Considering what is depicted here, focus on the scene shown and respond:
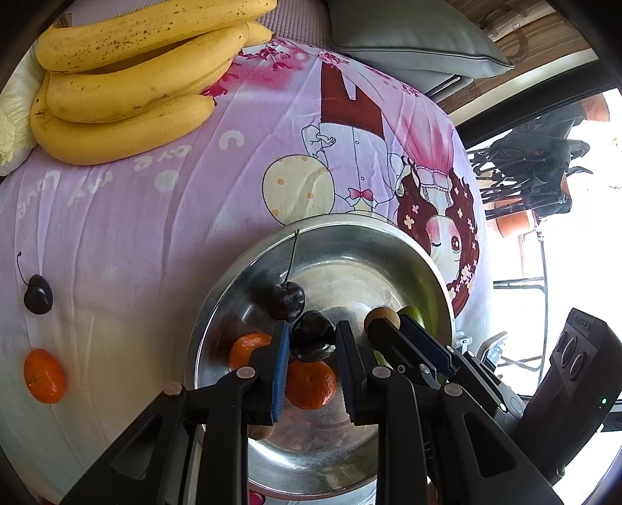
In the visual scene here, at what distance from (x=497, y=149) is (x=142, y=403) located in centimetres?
123.3

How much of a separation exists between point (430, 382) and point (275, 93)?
10.25 inches

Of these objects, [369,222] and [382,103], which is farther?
[382,103]

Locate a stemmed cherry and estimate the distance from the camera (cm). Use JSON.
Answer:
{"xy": [287, 298], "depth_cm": 15.0}

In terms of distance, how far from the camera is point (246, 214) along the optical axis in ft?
0.518

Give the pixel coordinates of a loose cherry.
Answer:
(37, 298)

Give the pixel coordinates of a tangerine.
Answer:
(42, 374)

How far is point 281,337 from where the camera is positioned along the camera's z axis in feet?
0.341

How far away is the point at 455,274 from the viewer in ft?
0.810

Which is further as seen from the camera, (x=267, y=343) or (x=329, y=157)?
(x=329, y=157)

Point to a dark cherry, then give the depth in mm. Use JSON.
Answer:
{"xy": [312, 335], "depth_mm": 127}

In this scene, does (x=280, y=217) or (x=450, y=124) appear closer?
(x=280, y=217)

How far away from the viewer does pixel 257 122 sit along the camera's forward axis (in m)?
0.174

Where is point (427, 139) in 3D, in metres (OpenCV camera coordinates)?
(0.162, -0.175, 0.264)

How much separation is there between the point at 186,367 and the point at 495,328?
39.6cm

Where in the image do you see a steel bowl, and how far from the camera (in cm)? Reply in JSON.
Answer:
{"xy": [412, 248], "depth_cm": 18.6}

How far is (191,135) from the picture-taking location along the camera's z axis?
153 millimetres

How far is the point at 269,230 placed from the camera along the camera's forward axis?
0.163 meters

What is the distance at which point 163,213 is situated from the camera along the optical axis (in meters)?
0.137

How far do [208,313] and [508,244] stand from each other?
192.4cm

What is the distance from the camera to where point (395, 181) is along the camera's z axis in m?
0.225

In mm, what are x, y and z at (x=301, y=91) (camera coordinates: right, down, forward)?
(-8, -180, 196)
